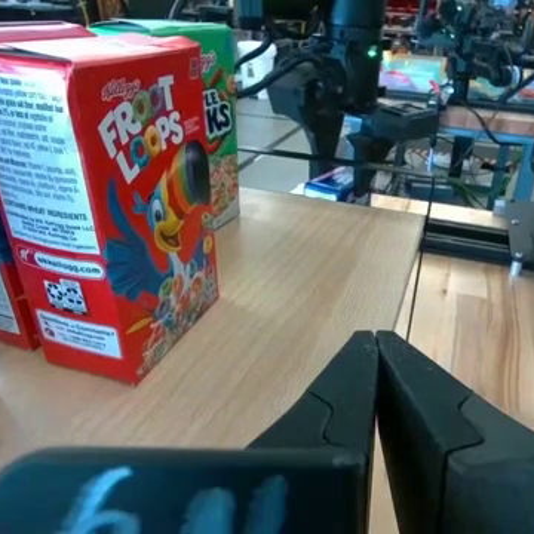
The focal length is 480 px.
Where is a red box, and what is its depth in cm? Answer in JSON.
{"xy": [86, 103], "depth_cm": 13.9}
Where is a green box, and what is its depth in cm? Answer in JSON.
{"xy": [211, 36], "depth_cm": 26.6}
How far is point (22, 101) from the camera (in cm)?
14.0
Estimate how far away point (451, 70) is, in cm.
159.6
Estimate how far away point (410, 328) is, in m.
0.487
